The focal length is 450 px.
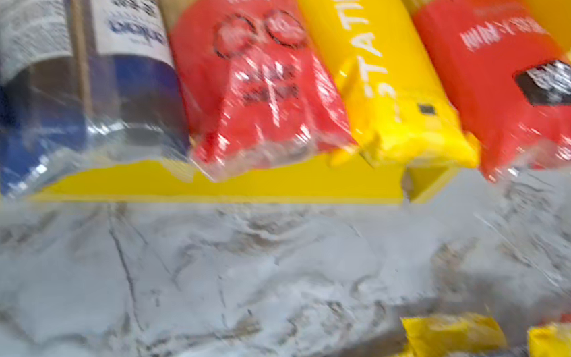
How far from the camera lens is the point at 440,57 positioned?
25.9cm

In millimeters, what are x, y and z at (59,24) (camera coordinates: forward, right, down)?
(179, -95, -60)

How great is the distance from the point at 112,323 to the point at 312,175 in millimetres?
186

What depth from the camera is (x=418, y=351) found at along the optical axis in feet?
1.077

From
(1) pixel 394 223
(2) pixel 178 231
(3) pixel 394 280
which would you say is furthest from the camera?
(1) pixel 394 223

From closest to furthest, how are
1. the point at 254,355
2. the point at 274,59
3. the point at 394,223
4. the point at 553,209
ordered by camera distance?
1. the point at 274,59
2. the point at 254,355
3. the point at 394,223
4. the point at 553,209

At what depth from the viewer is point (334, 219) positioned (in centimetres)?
38.5

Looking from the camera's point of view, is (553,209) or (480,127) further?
(553,209)

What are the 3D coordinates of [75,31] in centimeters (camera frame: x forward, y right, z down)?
(18.1, -9.0, -5.8)

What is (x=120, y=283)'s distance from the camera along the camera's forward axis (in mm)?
311

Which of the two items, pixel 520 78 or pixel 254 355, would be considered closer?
pixel 520 78

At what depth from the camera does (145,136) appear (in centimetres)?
17.9

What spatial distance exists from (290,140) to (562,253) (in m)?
0.358

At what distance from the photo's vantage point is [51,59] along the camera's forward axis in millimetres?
172

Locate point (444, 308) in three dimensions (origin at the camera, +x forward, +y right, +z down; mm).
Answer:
(378, 123, 94)

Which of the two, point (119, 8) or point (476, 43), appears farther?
point (476, 43)

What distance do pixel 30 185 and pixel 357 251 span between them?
0.871 ft

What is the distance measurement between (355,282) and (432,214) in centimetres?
10.3

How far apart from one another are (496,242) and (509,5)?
0.735ft

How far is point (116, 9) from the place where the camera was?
19.1 cm

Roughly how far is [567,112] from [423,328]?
0.168m

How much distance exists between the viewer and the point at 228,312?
325 millimetres

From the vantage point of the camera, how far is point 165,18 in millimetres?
215
